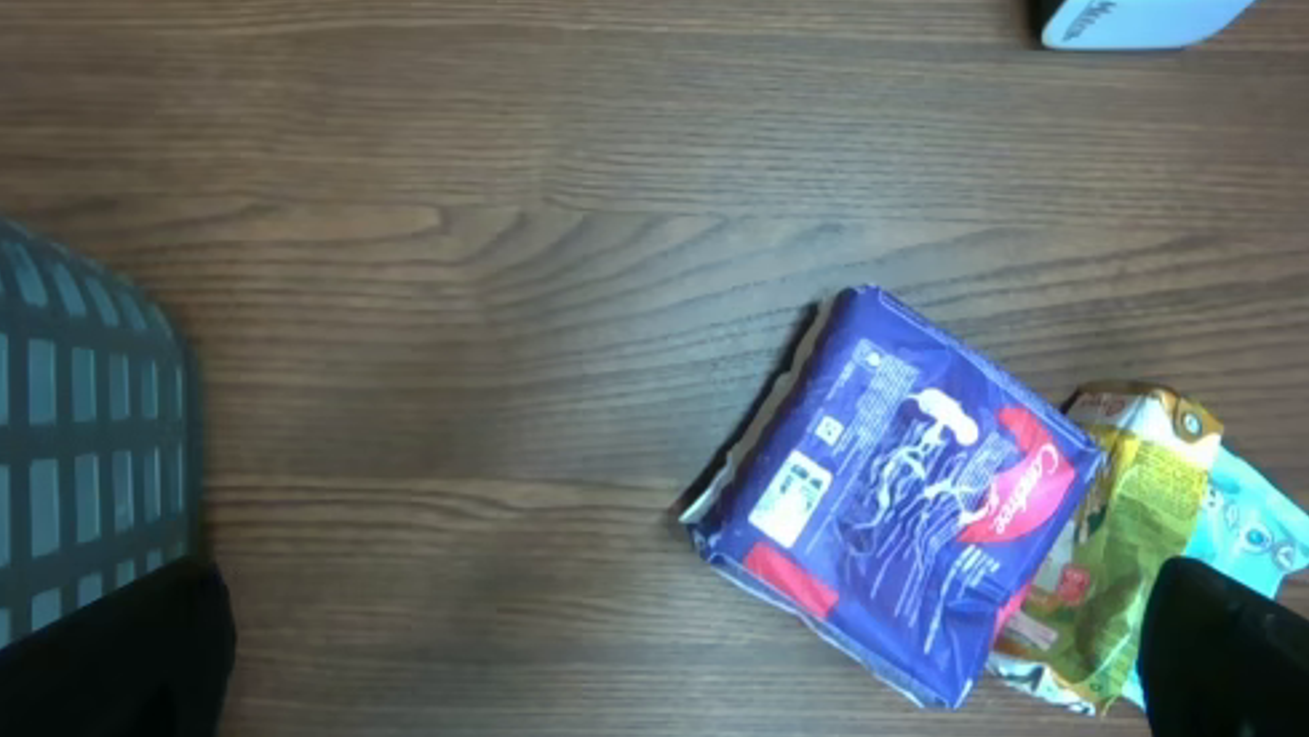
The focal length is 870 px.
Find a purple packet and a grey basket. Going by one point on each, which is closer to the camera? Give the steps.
Purple packet: at (885, 506), depth ≈ 34.0 cm
Grey basket: at (6, 455), depth ≈ 22.7 cm
Depths: 22.7 < 34.0
Closer: grey basket
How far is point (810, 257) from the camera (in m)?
0.411
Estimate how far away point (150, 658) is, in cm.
8.1
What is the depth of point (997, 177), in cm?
42.1
